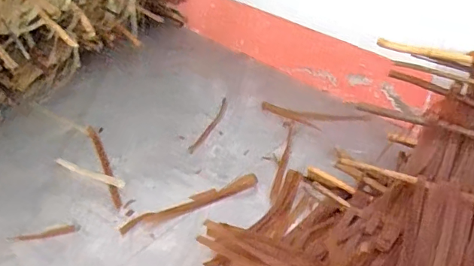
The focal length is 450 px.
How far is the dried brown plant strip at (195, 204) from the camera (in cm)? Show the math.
Opposite edges: (119, 231), (257, 177)
Physical size ≈ 32.9 cm
Apparent size = sqrt((257 - 119)^2 + (231 - 177)^2) = 148 px
Depth = focal length * physical size / apparent size = 450 * 32.9 / 148 = 100.0 cm
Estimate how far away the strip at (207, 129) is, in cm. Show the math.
Opposite edges: (227, 101), (191, 153)
Physical size ≈ 17.3 cm
Apparent size = sqrt((227 - 191)^2 + (153 - 101)^2) = 63 px
Depth = focal length * physical size / apparent size = 450 * 17.3 / 63 = 123.6 cm
